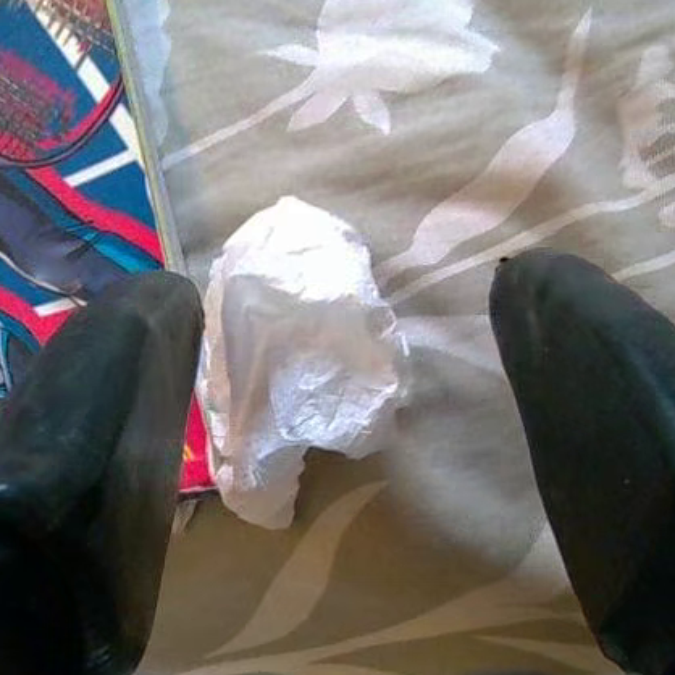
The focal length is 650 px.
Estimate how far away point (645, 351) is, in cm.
6.4
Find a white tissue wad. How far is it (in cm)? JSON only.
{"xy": [304, 347], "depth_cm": 10.2}
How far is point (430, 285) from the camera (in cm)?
13.0
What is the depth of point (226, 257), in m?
0.11
